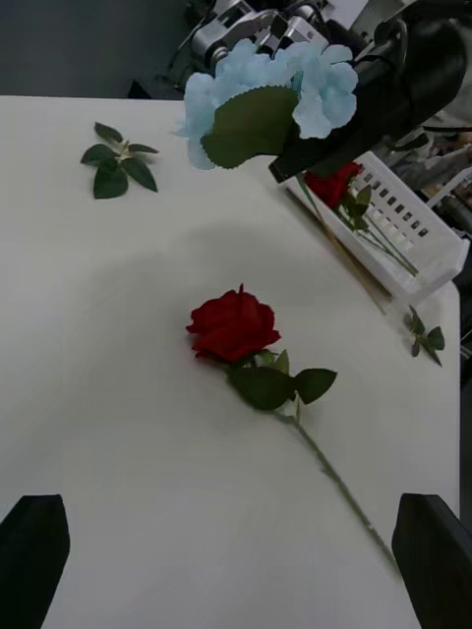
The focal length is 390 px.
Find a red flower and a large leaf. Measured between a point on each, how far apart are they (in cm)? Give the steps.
Red flower: at (233, 326), depth ≈ 34.3 cm
Large leaf: at (263, 387), depth ≈ 36.5 cm
Gap across the image ≈ 6.5 cm
Depth gap = 36.5 − 34.3 = 2.2 cm
Distance = √(gap across the image² + depth gap²) = √(6.5² + 2.2²) = 6.9 cm
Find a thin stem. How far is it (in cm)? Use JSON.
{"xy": [312, 444], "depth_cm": 38.0}
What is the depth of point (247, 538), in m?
0.288
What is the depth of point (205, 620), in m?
0.241
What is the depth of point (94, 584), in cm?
22.2
